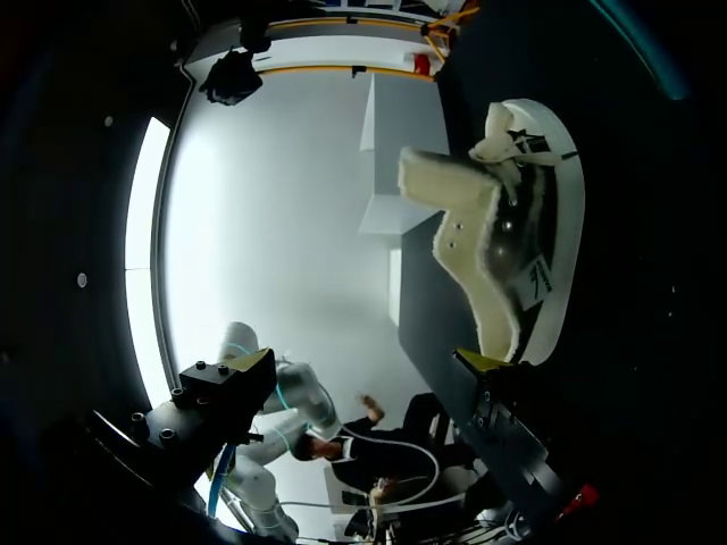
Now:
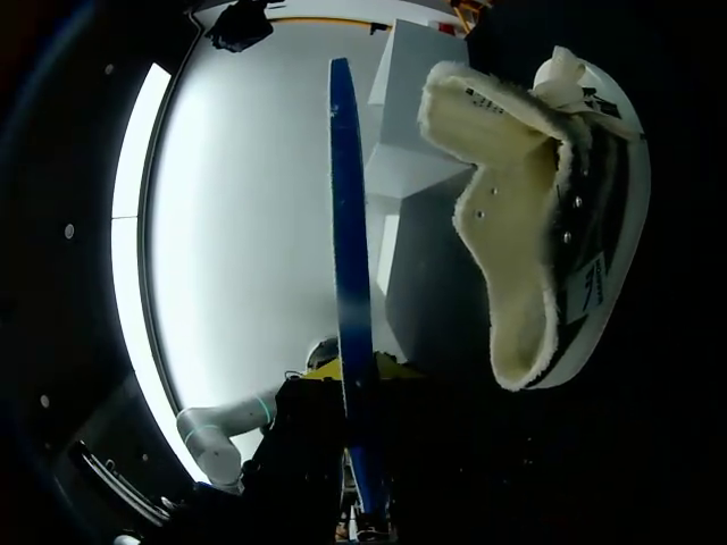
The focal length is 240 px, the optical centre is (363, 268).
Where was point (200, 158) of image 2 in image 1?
[207, 209]
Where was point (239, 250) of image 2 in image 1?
[253, 295]
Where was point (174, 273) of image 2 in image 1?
[190, 320]
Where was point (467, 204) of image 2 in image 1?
[441, 239]
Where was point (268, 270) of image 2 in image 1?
[283, 313]
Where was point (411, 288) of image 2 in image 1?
[419, 313]
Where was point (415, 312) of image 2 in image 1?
[424, 333]
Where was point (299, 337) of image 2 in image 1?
[319, 375]
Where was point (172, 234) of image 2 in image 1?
[185, 283]
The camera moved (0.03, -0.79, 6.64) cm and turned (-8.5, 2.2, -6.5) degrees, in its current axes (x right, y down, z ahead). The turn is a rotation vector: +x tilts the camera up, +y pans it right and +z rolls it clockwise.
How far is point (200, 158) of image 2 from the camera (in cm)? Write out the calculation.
In image 1: (207, 209)
Lens distortion: too large to triangulate
Depth by eye ≈ 130.1 cm
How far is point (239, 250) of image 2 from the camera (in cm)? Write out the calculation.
In image 1: (253, 295)
Lens distortion: too large to triangulate
Depth by eye ≈ 146.6 cm
